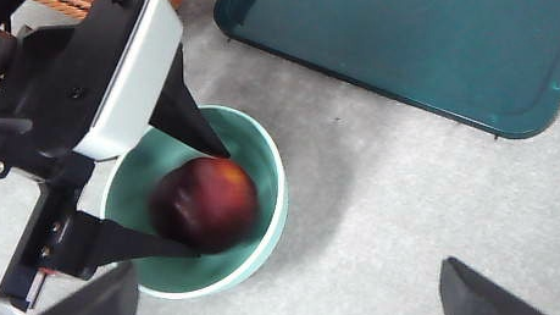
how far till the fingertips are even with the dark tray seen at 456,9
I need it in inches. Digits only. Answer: 11
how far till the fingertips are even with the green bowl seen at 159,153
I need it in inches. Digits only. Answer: 9
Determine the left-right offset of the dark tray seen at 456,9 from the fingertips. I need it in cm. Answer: 12 to the right
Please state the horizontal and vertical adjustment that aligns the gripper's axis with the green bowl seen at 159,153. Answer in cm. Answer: 9 to the left; 6 down
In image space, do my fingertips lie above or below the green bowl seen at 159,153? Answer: below
